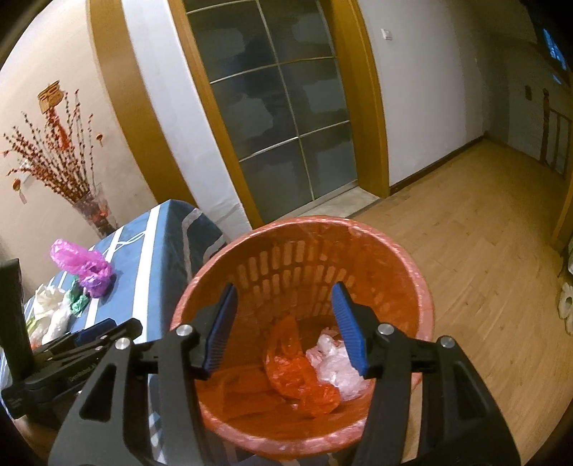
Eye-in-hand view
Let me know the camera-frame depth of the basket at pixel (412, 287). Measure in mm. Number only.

183

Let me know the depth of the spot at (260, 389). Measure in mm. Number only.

287

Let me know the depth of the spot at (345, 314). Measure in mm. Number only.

93

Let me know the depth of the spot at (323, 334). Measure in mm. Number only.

396

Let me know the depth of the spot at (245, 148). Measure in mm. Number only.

1243

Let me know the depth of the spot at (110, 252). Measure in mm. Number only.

398

